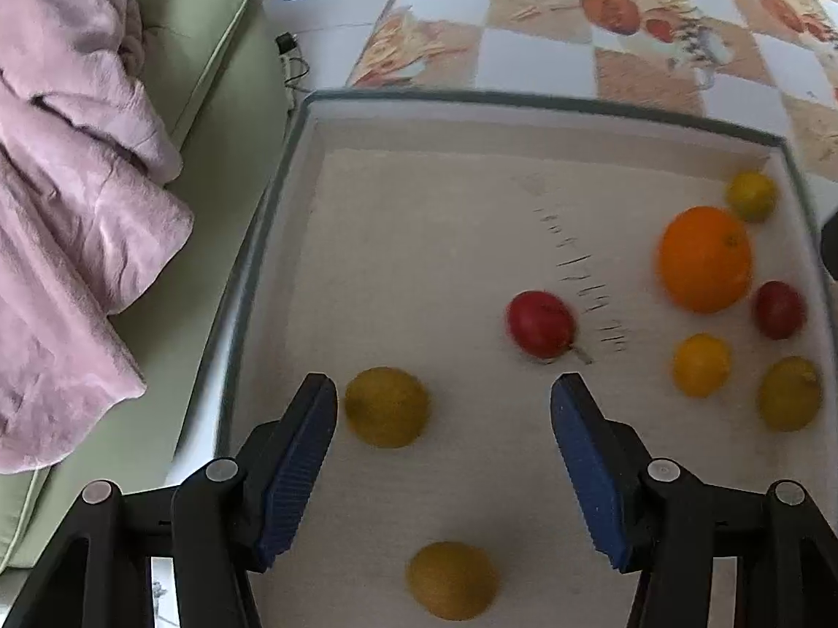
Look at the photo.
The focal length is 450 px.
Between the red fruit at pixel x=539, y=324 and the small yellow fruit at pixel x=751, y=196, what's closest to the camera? red fruit
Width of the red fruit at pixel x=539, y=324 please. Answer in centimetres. 2.4
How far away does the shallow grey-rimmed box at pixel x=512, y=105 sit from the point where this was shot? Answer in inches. 6.3
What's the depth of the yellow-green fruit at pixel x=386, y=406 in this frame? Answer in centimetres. 12.4
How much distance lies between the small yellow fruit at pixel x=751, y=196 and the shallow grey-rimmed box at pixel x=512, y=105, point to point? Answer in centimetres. 11.1
